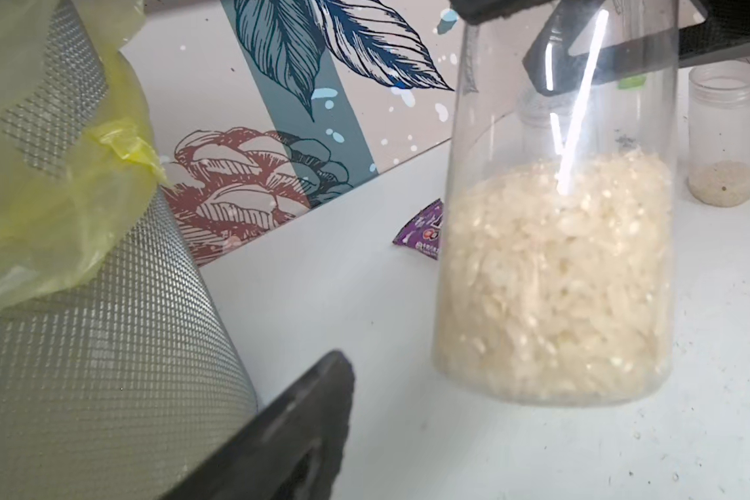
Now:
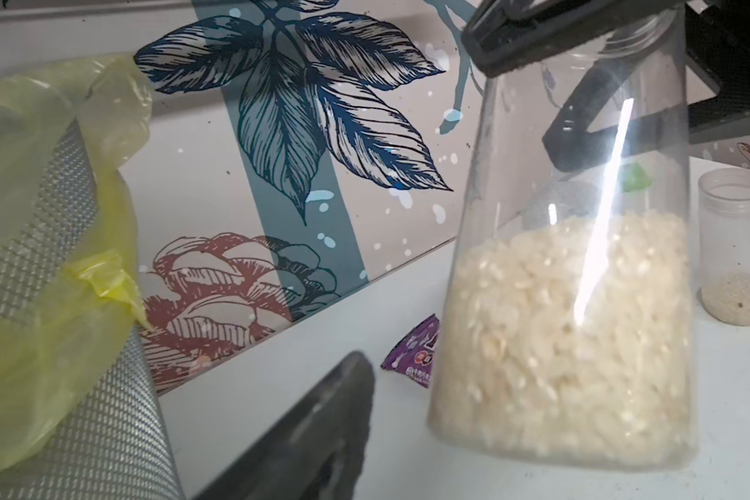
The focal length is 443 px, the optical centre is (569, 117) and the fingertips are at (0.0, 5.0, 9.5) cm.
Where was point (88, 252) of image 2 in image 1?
[104, 120]
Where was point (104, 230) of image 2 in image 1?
[116, 102]
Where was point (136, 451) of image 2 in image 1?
[179, 292]
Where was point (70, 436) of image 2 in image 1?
[118, 273]
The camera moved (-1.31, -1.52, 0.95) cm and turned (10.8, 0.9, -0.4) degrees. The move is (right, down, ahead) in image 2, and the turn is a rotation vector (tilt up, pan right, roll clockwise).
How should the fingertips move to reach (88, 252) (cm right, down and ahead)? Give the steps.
Same point in image 1: (104, 120)
Lens distortion: small, but non-square pixels can throw off triangulation
Estimated depth ~ 17.7 cm
Right of the camera ~ -19.3 cm
Down from the camera ~ 5.1 cm
From the fingertips = (right, down, depth) - fingertips = (-19.3, 5.1, 17.7) - (0.0, 5.0, 9.5) = (-19.3, 0.1, 8.2) cm
Would closing now pinch that exact spot? no
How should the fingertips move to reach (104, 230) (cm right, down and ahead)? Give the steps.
Same point in image 1: (116, 102)
Lens distortion: small, but non-square pixels can throw off triangulation
Estimated depth ~ 18.9 cm
Right of the camera ~ -20.0 cm
Down from the camera ~ 4.6 cm
From the fingertips = (right, down, depth) - fingertips = (-20.0, 4.6, 18.9) - (0.0, 5.0, 9.5) = (-20.0, -0.4, 9.4) cm
Would closing now pinch that exact spot? no
